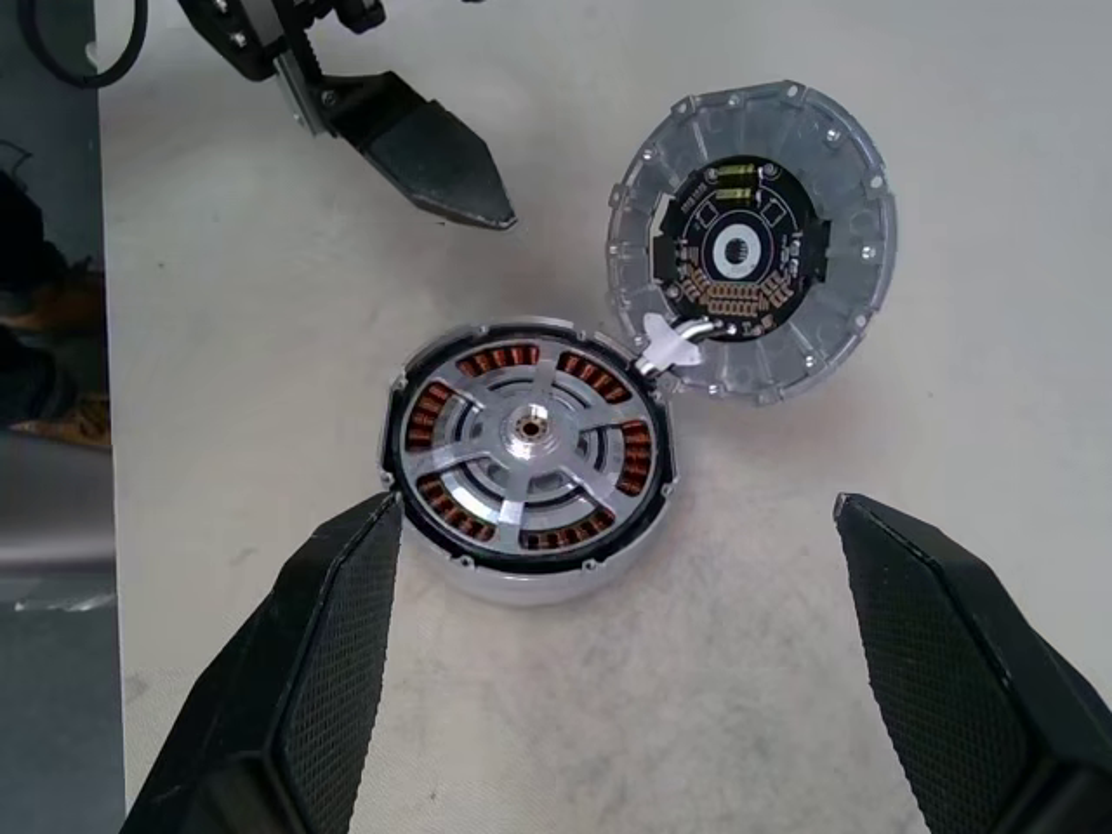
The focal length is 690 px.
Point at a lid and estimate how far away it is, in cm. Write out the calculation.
Location: (754, 207)
Endpoints: (731, 90), (773, 400)
Apparent span = sqrt((773 - 731)^2 + (400 - 90)^2) = 313 px
Real span: about 8.5 cm
Depth = focal length * real span / apparent span = 690 * 8.5 / 313 = 18.7 cm
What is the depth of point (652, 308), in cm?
21.6
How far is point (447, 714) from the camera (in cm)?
19.2
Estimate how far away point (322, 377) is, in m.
0.253
